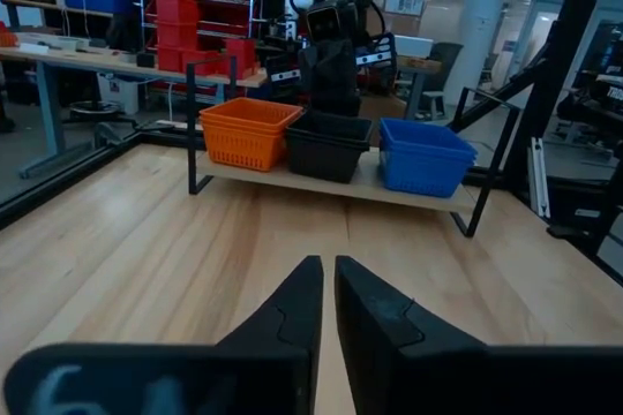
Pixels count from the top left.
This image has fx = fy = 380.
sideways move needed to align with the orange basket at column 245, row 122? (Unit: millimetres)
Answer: Left 84 millimetres.
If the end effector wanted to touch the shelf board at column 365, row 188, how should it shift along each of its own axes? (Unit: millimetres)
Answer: Right 79 millimetres; down 94 millimetres; forward 409 millimetres.
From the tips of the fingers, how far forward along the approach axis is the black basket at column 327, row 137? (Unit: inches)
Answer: Approximately 15.7 inches.
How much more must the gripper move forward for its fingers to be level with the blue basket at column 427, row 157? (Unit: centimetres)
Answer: Approximately 39.0 centimetres.
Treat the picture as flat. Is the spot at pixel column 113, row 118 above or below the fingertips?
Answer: Above.
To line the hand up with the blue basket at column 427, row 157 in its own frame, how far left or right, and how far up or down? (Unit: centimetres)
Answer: Right 15.6 centimetres; down 4.6 centimetres.
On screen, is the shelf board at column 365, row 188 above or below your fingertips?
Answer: Above.
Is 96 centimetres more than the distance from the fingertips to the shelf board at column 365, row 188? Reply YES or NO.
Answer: YES.
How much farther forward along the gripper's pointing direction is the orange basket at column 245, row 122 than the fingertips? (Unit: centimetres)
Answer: Approximately 40.6 centimetres.
